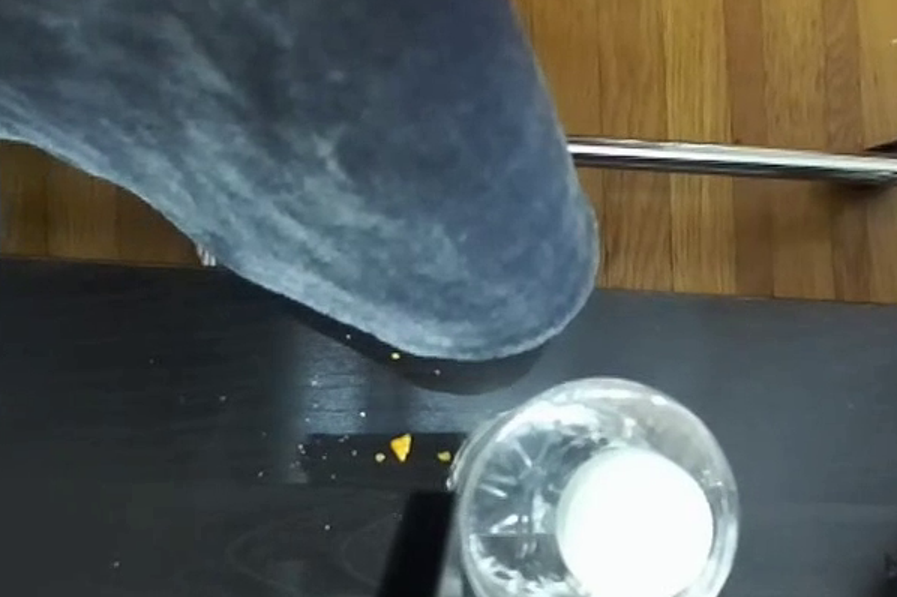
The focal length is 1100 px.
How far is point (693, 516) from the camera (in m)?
0.211
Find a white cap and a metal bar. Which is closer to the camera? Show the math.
White cap: pixel (632, 509), depth: about 20.9 cm
Metal bar: pixel (719, 159), depth: about 78.5 cm
Depths: 20.9 < 78.5
Answer: white cap
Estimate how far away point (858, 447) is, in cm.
42.4
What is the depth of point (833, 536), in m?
0.422
